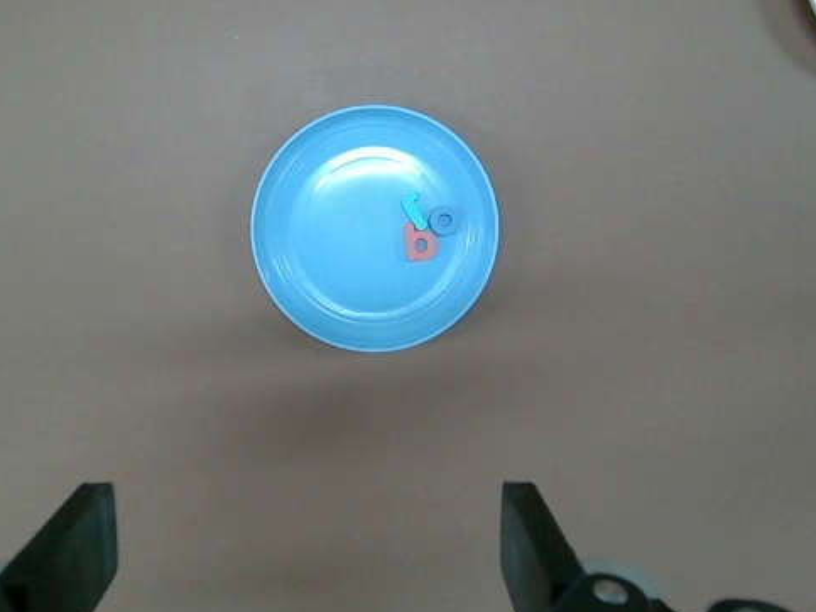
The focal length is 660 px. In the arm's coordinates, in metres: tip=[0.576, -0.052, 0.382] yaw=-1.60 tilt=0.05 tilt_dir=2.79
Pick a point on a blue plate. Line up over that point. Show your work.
Blue plate: at (374, 207)
Spot straight below the gripper: (346, 264)
Error right in the picture ≈ 0.024 m
Error up in the picture ≈ 0.047 m
Picture right, in the arm's axes = (cos(yaw), sin(yaw)) = (cos(-1.60), sin(-1.60)) = (-0.029, -1.000)
Picture up, in the arm's axes = (-sin(yaw), cos(yaw)) = (1.000, -0.029)
Move = error right × picture right + error up × picture up = 0.024 × (-0.029, -1.000) + 0.047 × (1.000, -0.029) = (0.046, -0.025) m
New position = tip + move = (0.576, -0.052) + (0.046, -0.025) = (0.622, -0.077) m
Distance to move = √(0.046² + (-0.025)²) = 0.052 m
Lined up already (within 0.02 m)? 0.052 ≥ 0.02, so no
